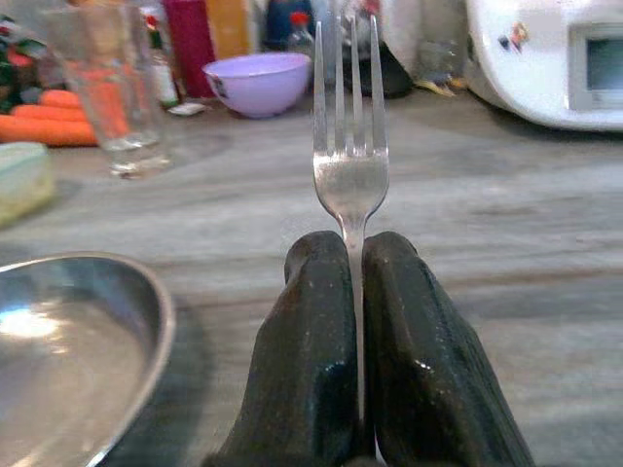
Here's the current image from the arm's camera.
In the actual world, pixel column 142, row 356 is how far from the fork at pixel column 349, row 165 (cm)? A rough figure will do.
13cm
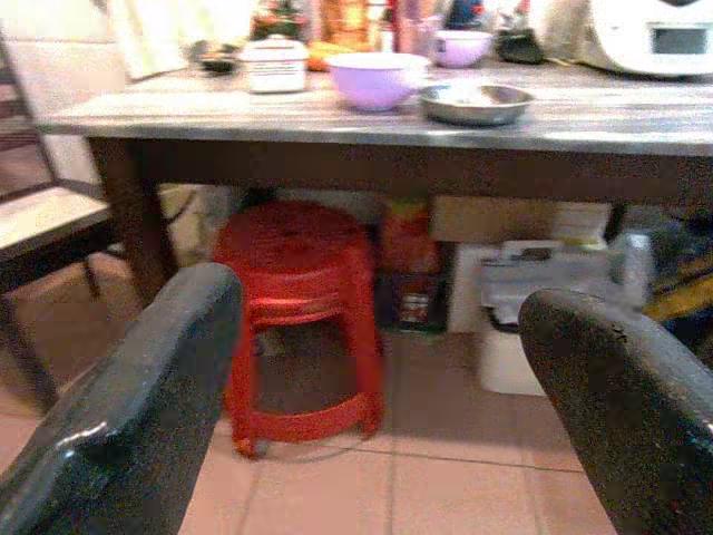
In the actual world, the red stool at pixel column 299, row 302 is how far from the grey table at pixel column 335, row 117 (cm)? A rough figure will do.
32cm
